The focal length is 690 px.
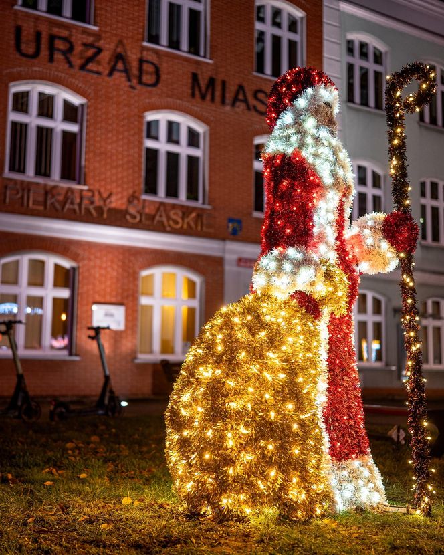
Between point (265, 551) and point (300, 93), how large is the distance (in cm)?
327

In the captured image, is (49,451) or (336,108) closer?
(336,108)

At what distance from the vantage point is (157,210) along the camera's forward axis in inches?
608

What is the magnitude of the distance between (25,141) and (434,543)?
40.1 ft

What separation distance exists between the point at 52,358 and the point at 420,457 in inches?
402

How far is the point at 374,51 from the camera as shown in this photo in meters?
20.0

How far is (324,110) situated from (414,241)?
3.92 feet

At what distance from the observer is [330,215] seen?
4988 millimetres

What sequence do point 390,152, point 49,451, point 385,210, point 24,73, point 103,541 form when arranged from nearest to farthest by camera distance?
point 103,541, point 390,152, point 49,451, point 24,73, point 385,210

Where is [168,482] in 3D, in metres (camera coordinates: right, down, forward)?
(-0.46, 1.75, 5.89)

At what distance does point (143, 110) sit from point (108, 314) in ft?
15.2

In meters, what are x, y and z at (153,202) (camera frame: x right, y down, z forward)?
(-1.53, -1.67, 15.43)

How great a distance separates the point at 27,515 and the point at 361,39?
59.4ft

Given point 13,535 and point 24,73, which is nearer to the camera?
point 13,535

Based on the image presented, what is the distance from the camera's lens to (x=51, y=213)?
14094 millimetres

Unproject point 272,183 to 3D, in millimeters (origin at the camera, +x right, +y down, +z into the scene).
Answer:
(376, -700, 5145)

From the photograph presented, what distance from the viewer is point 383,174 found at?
1955 cm

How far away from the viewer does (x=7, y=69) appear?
45.3 feet

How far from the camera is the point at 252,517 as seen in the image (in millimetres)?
4531

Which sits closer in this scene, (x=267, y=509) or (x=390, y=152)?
(x=267, y=509)

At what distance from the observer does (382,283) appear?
18906 mm

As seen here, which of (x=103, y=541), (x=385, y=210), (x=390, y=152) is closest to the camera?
(x=103, y=541)

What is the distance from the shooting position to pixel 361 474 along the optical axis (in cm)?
480
